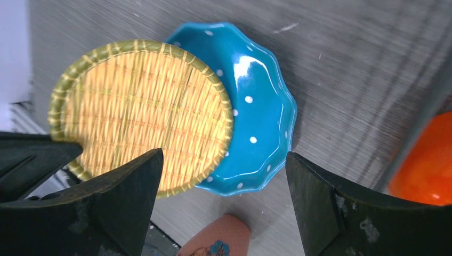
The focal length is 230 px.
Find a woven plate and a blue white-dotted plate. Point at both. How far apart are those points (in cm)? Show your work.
Woven plate: pixel (140, 98), depth ≈ 22.7 cm
Blue white-dotted plate: pixel (243, 63), depth ≈ 23.3 cm
Offset in the image plane ≈ 10.8 cm
Depth offset = 23.3 - 22.7 = 0.6 cm
Distance = √(offset in the image plane² + depth offset²) = √(10.8² + 0.6²) = 10.8 cm
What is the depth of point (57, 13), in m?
0.358
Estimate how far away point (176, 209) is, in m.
0.372
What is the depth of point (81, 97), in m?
0.210
